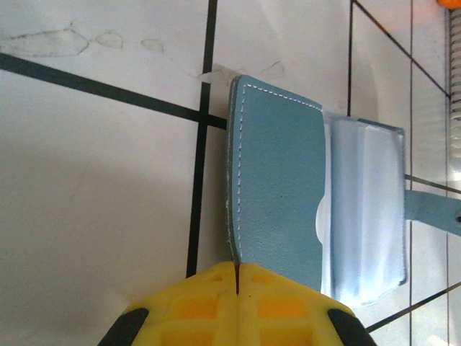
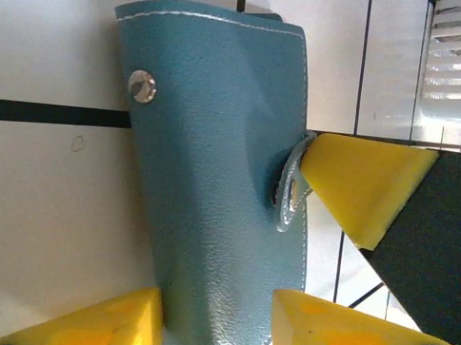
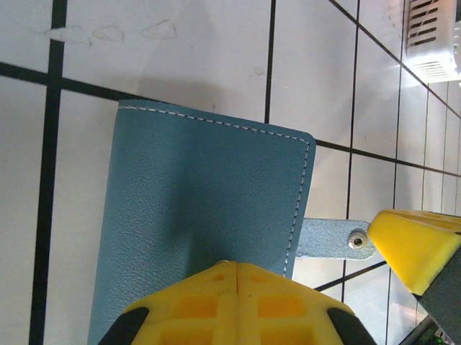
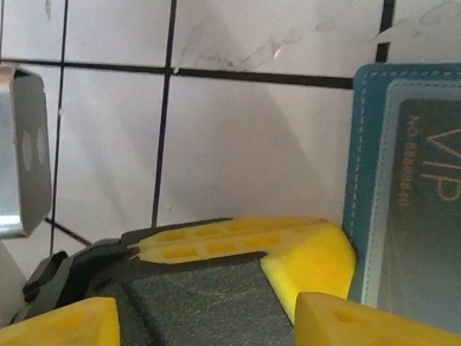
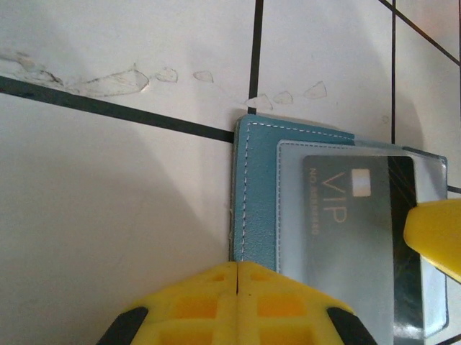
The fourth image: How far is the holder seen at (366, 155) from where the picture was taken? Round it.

The depth is 6 in.

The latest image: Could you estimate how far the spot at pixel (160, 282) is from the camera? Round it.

I'd say 3 in.

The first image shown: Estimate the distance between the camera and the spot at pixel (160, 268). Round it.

3 in, roughly.

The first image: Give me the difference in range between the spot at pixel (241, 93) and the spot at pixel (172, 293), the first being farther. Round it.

Close to 1 in.

